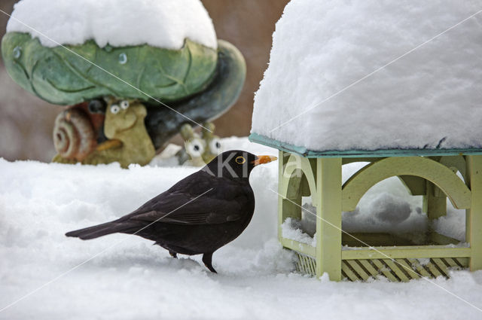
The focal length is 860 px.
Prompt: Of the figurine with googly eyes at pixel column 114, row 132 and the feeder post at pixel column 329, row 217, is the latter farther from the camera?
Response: No.

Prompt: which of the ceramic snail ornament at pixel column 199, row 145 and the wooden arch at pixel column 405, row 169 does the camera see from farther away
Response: The ceramic snail ornament, I'd say.

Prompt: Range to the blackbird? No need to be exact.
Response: Approximately 888 mm.

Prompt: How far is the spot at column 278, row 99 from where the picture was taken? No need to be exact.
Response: Estimated at 938 mm.

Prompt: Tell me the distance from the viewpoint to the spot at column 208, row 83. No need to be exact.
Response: 1431 mm from the camera.

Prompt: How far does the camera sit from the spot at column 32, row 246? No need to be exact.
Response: The spot at column 32, row 246 sits about 919 mm away.

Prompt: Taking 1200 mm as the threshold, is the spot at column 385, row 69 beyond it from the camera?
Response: No.

